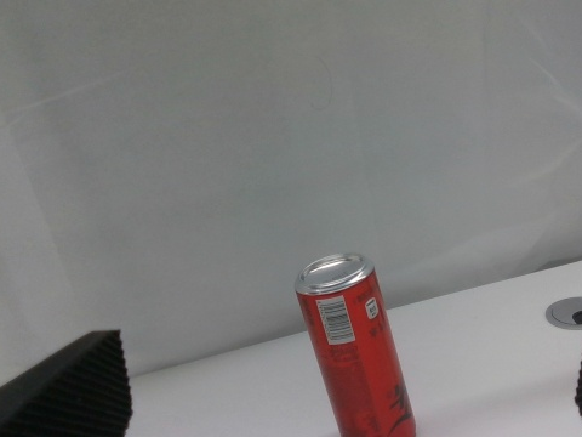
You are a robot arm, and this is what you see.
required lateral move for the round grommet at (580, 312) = right
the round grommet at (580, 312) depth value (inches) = 19.5
